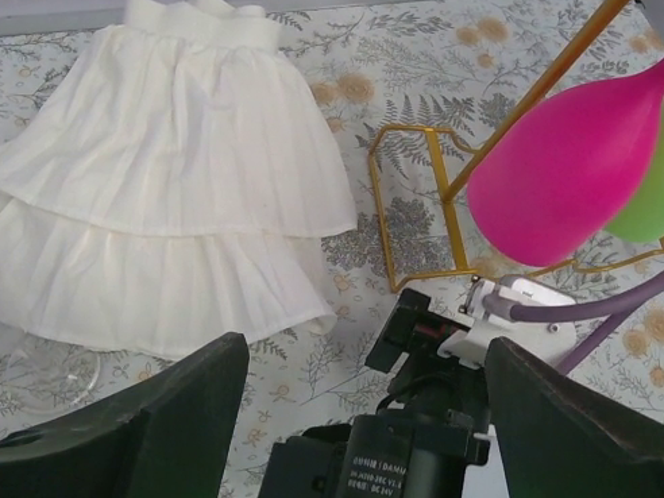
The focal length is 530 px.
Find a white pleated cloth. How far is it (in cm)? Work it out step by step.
Location: (158, 212)
Edges: (7, 271), (321, 117)
Size in the image = sqrt((321 - 7)**2 + (271 - 117)**2) = 350 px
Real size ~ 28.9 cm
Distance = focal length * real size / size in the image = 530 * 28.9 / 350 = 43.8 cm
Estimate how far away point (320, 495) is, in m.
0.291
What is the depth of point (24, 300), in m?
0.394
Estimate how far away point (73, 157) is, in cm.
42.4
